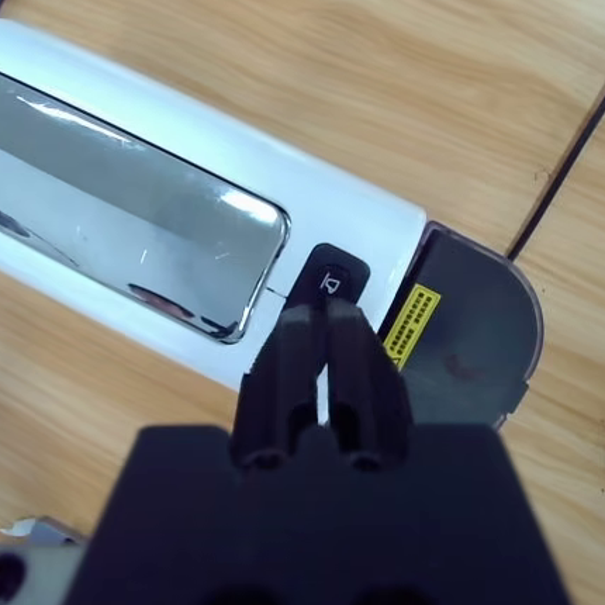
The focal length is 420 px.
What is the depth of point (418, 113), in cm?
33.3
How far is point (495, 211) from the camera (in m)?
0.334
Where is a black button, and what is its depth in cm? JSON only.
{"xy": [338, 273], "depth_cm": 13.4}
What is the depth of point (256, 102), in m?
0.346
